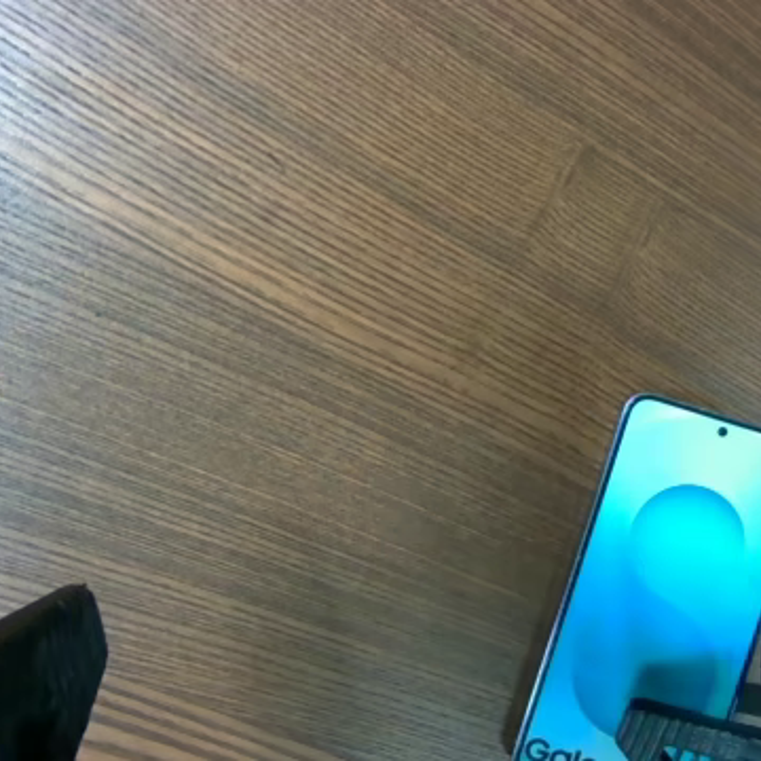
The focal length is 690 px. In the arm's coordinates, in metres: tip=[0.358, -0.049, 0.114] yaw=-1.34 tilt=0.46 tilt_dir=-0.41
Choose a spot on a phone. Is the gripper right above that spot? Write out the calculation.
Phone: pixel (690, 525)
Where the gripper would land: (326, 450)
Error right in the image ≈ 0.131 m
Error up in the image ≈ -0.032 m
Image right, in the arm's axes = (cos(yaw), sin(yaw)) = (cos(-1.34), sin(-1.34)) = (0.229, -0.973)
Image up, in the arm's axes = (-sin(yaw), cos(yaw)) = (0.973, 0.229)
Move = error right × image right + error up × image up = 0.131 × (0.229, -0.973) + (-0.032) × (0.973, 0.229) = (-0.001, -0.135) m
New position = tip + move = (0.358, -0.049) + (-0.001, -0.135) = (0.357, -0.184) m
Distance to move = √((-0.001)² + (-0.135)²) = 0.135 m
Lined up (within 0.02 m)? 0.135 ≥ 0.02, so no
